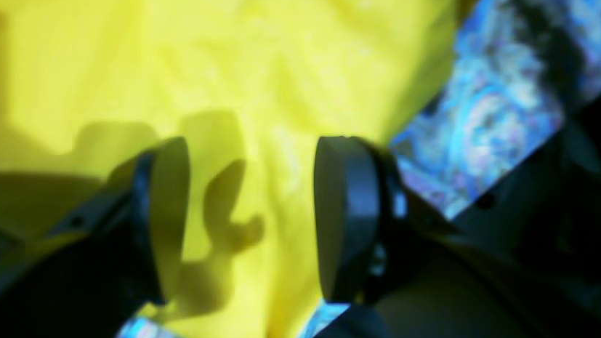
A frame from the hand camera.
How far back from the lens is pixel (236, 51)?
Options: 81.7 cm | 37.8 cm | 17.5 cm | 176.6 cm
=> 17.5 cm
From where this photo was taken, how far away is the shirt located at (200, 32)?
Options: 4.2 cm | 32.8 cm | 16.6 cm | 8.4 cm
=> 16.6 cm
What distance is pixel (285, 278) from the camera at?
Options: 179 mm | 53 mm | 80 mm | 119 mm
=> 179 mm
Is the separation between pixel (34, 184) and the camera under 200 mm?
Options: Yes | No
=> Yes
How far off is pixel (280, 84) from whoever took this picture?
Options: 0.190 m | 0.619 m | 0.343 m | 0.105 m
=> 0.190 m
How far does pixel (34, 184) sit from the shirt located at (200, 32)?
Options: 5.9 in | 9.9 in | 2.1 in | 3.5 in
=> 3.5 in
